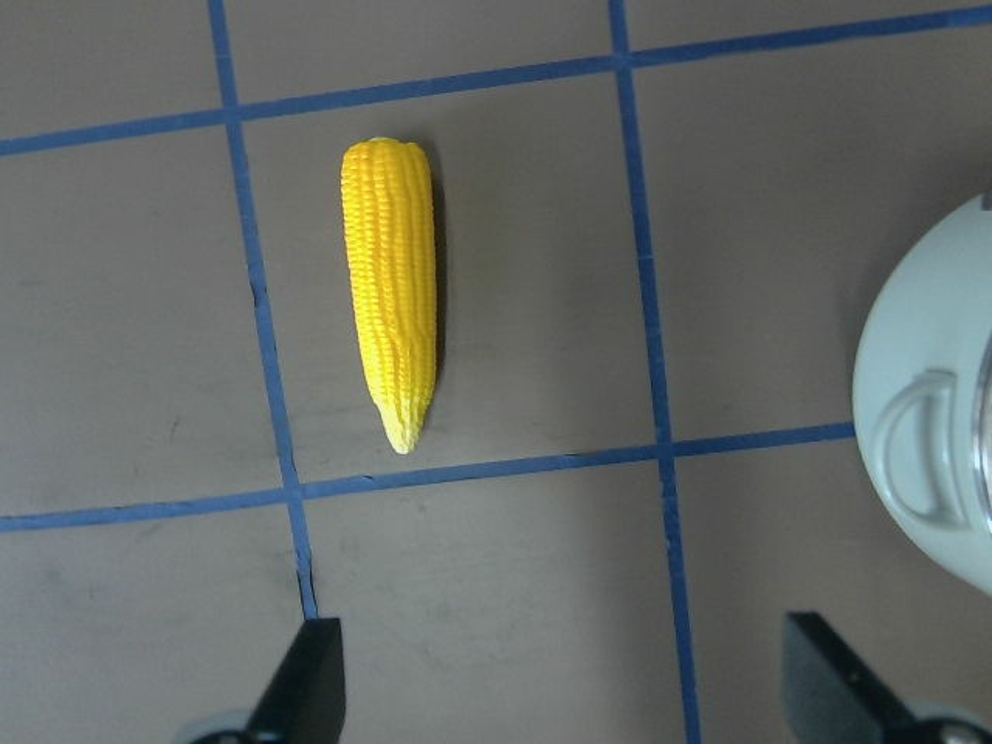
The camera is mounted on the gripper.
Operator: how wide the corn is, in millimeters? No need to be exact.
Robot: That'd be about 47 millimetres.
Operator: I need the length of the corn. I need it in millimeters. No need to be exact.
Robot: around 182 millimetres
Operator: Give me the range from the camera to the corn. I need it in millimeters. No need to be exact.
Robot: The depth is 398 millimetres.
